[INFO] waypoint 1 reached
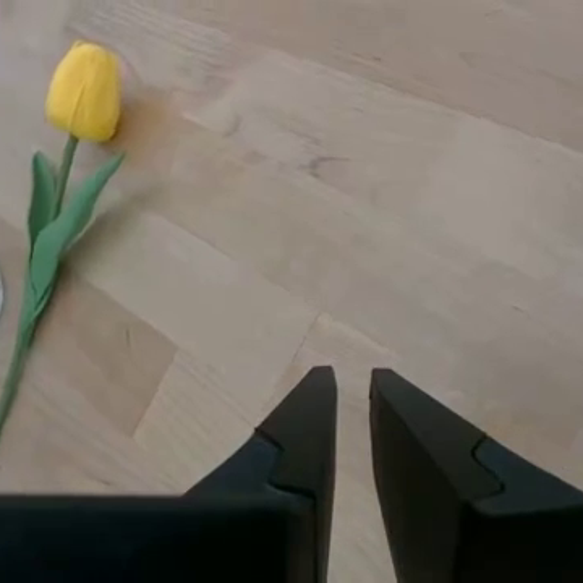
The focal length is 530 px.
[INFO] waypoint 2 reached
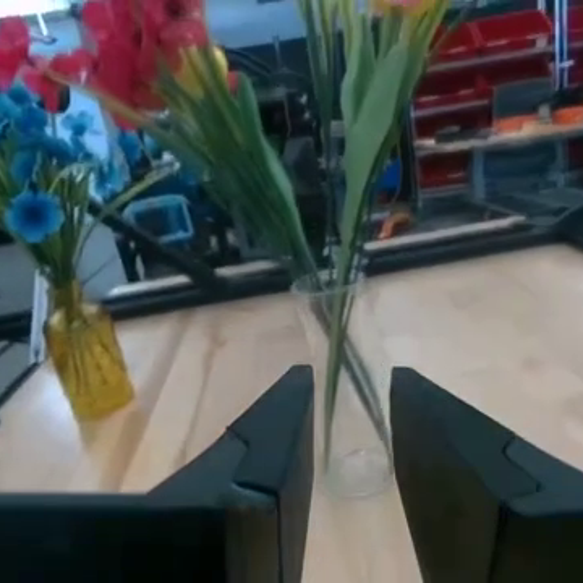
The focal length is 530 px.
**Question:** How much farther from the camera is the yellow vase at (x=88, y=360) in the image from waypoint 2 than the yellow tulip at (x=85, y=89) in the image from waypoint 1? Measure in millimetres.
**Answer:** 240

